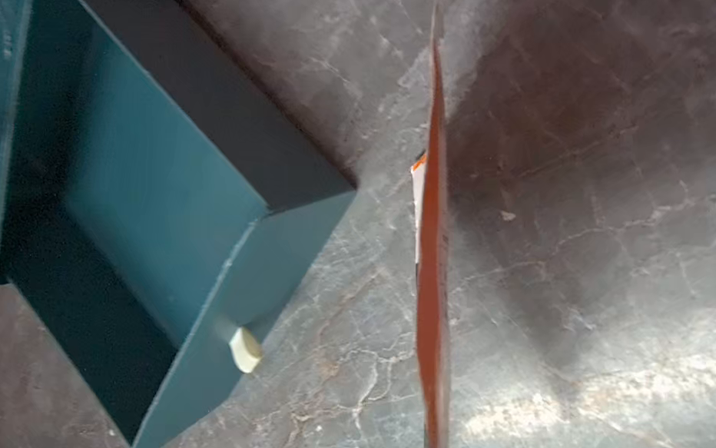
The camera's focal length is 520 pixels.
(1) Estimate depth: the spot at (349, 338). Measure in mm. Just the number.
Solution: 281
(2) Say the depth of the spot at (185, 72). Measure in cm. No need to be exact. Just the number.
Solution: 25
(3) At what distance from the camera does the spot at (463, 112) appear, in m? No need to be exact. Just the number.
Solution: 0.22
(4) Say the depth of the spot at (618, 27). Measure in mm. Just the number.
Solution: 176
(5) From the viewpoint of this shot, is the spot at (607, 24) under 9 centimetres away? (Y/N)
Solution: N
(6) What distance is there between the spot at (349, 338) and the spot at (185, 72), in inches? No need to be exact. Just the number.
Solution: 6
